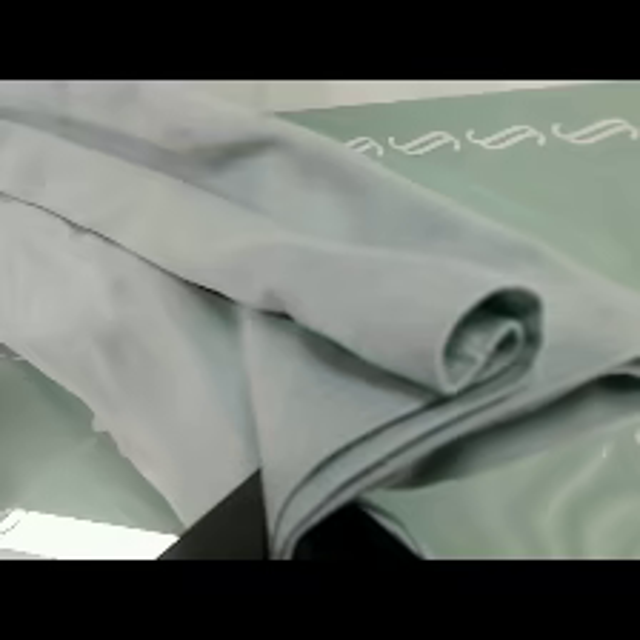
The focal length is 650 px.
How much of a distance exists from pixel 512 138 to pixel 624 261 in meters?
0.07

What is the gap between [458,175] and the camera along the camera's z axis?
305 mm

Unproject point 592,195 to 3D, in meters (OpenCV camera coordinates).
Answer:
(0.137, -0.070, 0.287)

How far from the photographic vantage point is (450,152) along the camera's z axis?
1.002 feet

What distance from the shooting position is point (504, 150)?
0.973 feet

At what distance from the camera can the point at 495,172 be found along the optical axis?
30.0 centimetres

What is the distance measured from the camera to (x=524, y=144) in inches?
11.53

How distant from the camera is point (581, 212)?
0.29m

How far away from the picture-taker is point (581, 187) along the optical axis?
0.29 metres

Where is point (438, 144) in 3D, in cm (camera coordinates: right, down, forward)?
(7.5, -9.9, 30.7)

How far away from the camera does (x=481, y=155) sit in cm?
30.1

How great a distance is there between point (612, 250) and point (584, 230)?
0.01 metres

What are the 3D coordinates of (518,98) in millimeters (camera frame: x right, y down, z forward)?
(106, -113, 290)

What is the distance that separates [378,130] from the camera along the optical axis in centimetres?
31.6
